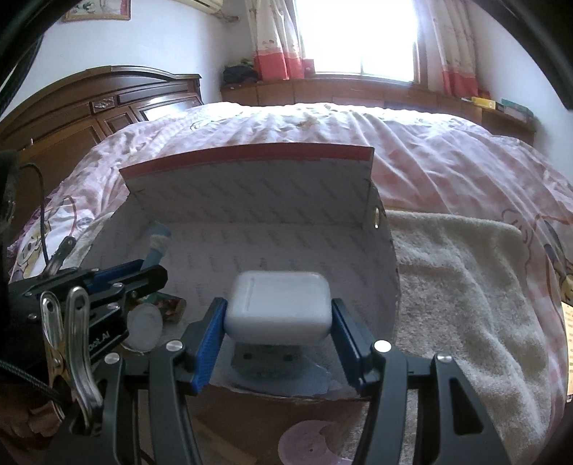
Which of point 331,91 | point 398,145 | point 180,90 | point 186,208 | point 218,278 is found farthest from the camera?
point 331,91

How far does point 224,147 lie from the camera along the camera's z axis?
17.7 centimetres

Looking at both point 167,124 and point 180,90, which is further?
point 180,90

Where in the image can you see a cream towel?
[466, 288]

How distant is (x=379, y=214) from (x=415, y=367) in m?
0.118

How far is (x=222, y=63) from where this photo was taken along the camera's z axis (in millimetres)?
1882

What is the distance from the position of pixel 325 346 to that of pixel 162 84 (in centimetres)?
179.7

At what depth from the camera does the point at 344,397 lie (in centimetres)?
7.7

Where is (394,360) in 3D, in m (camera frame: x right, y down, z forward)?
(0.040, 0.045, 0.063)

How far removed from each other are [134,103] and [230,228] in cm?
134.4

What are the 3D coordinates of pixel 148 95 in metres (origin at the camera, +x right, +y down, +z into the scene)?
(-0.895, -0.937, 1.051)

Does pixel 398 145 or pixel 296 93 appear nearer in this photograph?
pixel 398 145

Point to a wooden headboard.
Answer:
(97, 107)

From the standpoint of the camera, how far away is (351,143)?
13.75 inches

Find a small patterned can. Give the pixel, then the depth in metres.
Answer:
(169,306), 0.159 metres

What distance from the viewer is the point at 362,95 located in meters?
1.803

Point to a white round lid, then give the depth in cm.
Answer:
(144,325), 12.8 cm

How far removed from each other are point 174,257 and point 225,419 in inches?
6.59

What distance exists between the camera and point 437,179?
25.7 centimetres

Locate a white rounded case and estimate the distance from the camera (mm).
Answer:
(278, 311), 101 mm

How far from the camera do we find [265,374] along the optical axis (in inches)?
3.89

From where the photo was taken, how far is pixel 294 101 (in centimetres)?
198.3
